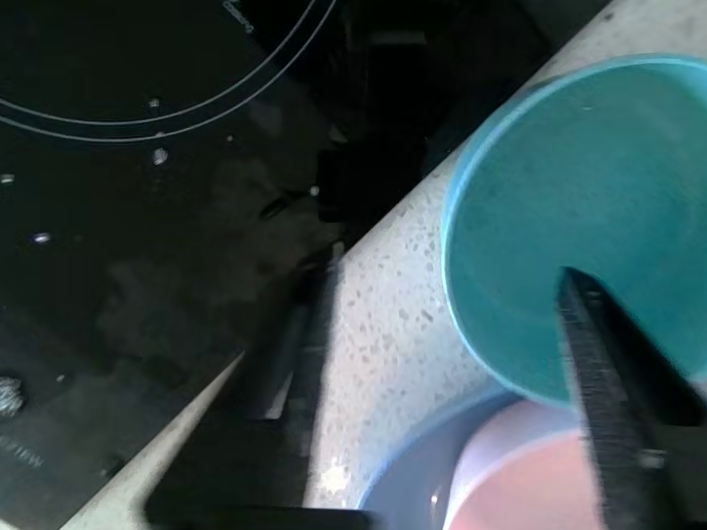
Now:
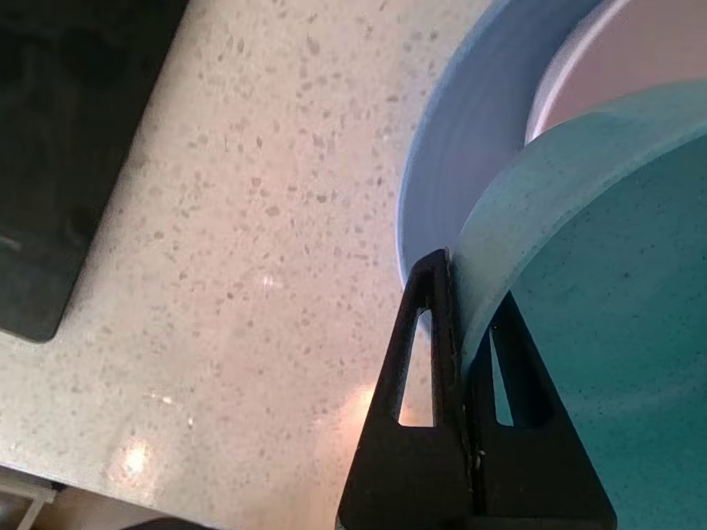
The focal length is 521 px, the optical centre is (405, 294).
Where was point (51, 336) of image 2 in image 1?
out of view
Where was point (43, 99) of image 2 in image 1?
[120, 385]
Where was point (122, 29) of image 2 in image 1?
[193, 354]
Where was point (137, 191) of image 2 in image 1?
[163, 450]
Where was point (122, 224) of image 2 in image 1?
[142, 469]
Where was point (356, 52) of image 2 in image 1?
[352, 395]
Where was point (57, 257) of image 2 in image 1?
[82, 484]
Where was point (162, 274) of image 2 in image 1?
hidden
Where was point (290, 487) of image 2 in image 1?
out of view
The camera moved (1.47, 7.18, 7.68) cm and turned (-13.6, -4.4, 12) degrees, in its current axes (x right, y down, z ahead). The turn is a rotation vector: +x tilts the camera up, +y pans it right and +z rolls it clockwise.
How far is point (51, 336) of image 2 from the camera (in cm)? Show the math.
Same point in image 1: out of view, so can't triangulate
Depth ≈ 21.7 cm
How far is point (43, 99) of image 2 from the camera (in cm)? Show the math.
Same point in image 1: (120, 385)
Lens distortion: too large to triangulate
Depth ≈ 16.7 cm
